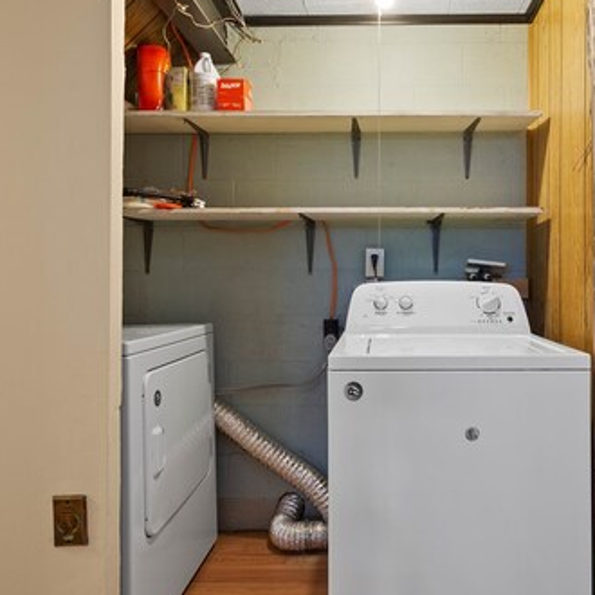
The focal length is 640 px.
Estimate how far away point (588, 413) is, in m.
1.60
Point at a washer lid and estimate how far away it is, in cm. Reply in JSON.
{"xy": [453, 352], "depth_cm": 171.6}
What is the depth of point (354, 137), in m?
2.48
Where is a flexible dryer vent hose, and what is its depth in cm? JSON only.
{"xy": [291, 473], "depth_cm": 235.2}
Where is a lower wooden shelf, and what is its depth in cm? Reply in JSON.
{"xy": [323, 215], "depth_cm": 228.1}
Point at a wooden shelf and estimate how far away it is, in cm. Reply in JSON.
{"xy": [320, 121], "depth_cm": 229.1}
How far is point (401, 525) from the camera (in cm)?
157.0
